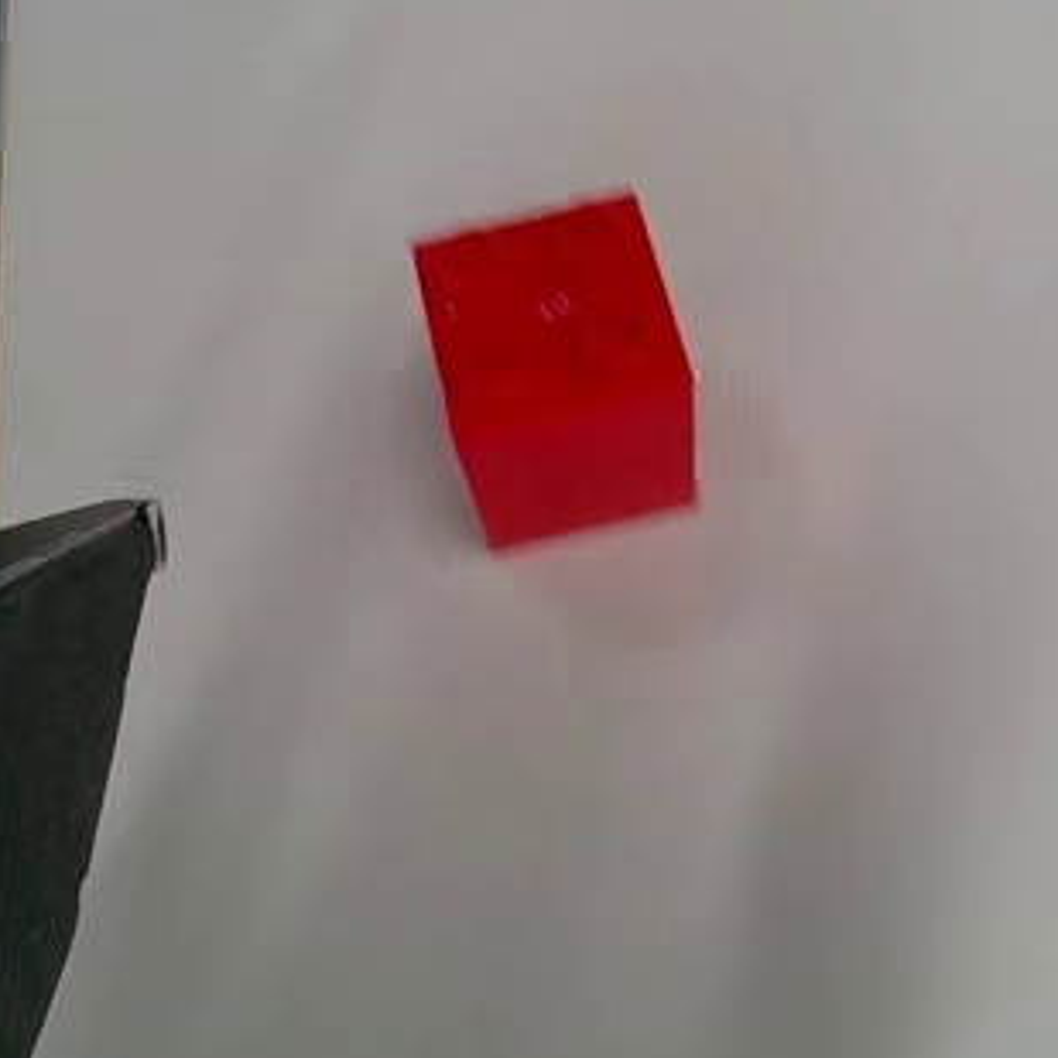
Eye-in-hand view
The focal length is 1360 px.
Quick one: is the red cube at (556, 340) under 4.4 centimetres wide? True or false?
true
Please report the distance between the lens and the red cube at (556, 340). Measure in cm.
~16.9 centimetres
How long is the red cube at (556, 340) in actual size? Measure in cm.
~4.3 centimetres
